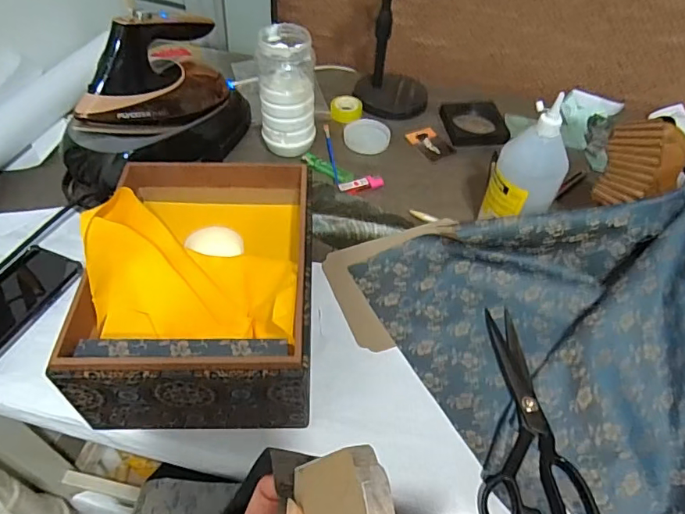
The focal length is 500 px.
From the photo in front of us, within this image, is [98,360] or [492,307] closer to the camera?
[98,360]

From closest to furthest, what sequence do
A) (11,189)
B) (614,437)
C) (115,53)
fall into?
(614,437), (115,53), (11,189)

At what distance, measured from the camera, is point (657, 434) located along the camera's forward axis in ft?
1.591

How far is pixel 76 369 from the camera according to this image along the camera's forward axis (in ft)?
1.287

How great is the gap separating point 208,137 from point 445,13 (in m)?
0.448

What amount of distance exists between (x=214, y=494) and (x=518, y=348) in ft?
1.120

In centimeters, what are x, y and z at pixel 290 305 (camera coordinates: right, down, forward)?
(-4.6, 4.2, 43.2)

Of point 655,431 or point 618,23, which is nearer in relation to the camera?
point 655,431

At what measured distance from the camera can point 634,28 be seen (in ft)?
2.559

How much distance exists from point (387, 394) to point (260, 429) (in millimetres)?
131

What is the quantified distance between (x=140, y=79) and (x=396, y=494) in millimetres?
558

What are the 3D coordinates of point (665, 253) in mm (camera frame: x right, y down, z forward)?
(363, -4, 564)

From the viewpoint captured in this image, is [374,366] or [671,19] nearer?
[374,366]

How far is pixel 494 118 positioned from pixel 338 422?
1.821 feet

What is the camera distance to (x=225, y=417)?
1.506 feet

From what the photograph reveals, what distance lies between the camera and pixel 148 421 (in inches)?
18.22

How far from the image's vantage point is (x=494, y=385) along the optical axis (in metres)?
0.523

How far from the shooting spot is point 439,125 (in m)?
0.809

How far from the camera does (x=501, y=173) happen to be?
1.934ft

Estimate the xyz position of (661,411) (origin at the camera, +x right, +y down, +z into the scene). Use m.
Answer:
(0.315, 0.152, 0.496)

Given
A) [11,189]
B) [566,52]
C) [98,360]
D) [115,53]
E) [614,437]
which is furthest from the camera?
[566,52]

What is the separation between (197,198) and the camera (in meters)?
0.593

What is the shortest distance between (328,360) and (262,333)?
8.9 cm
